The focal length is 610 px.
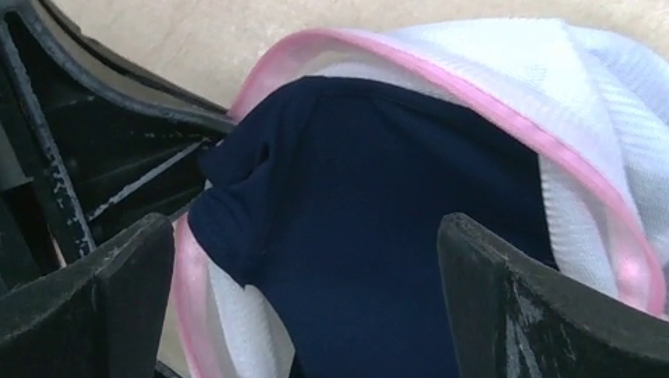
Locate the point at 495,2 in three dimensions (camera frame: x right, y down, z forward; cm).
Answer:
(6.5, -7.6, 24.6)

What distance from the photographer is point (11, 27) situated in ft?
0.476

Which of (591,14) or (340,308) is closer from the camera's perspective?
(340,308)

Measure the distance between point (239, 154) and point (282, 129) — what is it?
1.7 cm

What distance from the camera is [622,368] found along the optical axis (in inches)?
2.59

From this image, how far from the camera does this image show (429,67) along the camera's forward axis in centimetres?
17.3

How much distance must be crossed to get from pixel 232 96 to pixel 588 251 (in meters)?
0.175

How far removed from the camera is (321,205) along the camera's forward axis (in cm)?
19.7

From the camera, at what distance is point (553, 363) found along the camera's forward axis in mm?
84

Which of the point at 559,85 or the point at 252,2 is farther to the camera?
the point at 252,2

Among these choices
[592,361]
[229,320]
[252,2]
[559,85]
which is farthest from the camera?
[252,2]

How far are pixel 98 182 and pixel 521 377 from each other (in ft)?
0.480

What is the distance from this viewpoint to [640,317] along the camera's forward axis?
0.288 ft

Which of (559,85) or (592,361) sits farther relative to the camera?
(559,85)

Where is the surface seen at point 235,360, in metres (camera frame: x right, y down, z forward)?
(-0.036, 0.062, 0.219)

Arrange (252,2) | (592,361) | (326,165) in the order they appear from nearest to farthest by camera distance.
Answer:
(592,361) < (326,165) < (252,2)

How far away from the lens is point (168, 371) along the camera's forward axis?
0.293m

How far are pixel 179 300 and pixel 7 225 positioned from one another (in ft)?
0.258

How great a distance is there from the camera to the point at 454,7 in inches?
9.91

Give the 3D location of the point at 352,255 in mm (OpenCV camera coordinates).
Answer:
(6, 22, 202)

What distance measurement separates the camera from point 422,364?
0.683ft

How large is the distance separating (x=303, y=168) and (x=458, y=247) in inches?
2.86

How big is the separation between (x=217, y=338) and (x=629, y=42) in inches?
6.73
